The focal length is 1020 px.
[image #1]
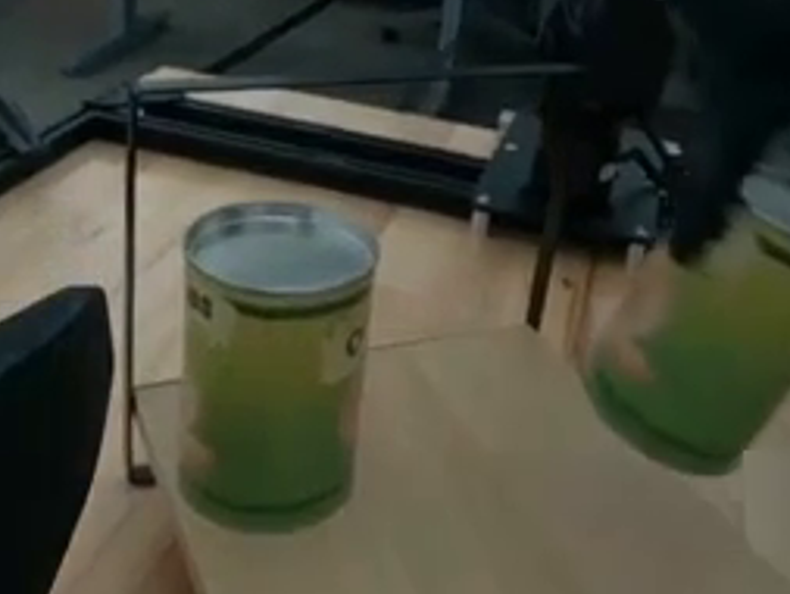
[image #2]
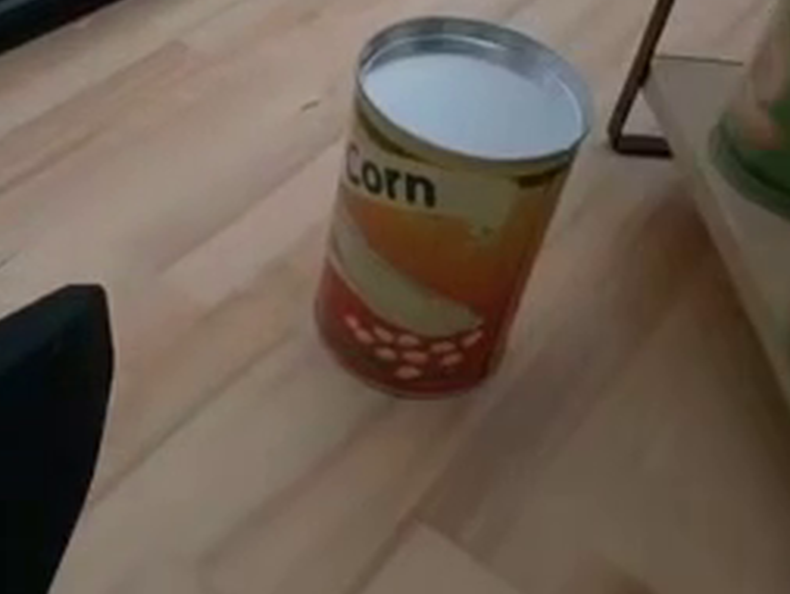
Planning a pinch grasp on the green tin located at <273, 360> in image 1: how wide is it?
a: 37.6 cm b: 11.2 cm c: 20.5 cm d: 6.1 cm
d
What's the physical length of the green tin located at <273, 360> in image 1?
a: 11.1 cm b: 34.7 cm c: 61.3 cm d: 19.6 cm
a
